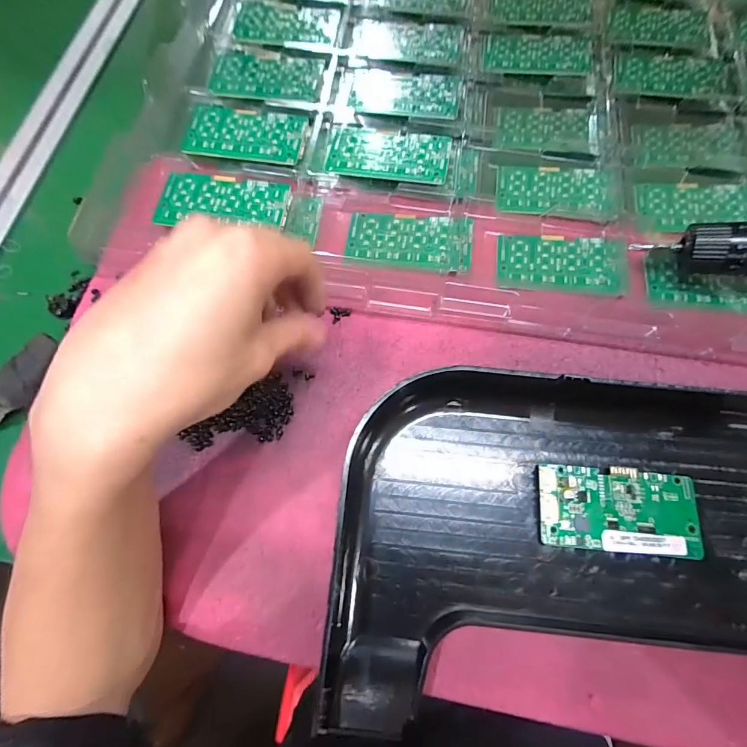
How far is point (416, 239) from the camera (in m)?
0.302
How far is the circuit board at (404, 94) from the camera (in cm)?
34.1
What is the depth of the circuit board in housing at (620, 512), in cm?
24.6
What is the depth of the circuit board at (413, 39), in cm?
36.3
